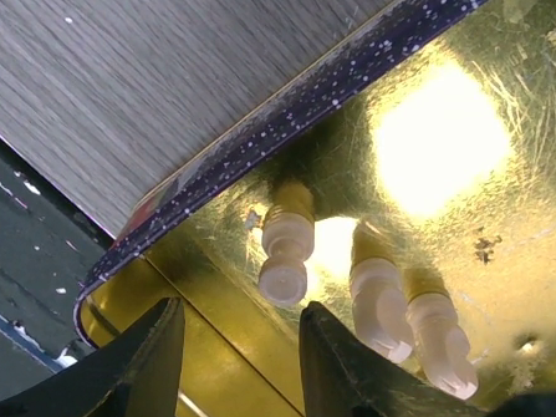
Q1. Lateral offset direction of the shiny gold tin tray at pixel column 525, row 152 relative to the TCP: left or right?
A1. Right.

